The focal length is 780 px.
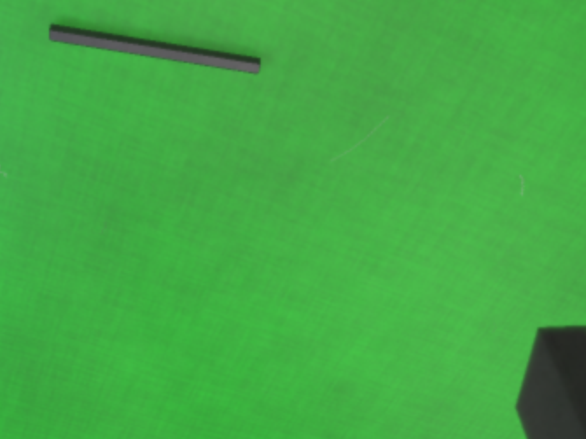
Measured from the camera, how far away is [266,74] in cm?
18.1

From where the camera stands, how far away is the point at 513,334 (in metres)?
0.223

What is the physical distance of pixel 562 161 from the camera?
0.641 ft

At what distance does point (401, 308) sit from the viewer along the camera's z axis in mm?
217

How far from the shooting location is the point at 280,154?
0.191 meters

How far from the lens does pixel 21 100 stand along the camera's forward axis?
7.14 inches

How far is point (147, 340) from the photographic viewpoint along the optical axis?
0.219 metres
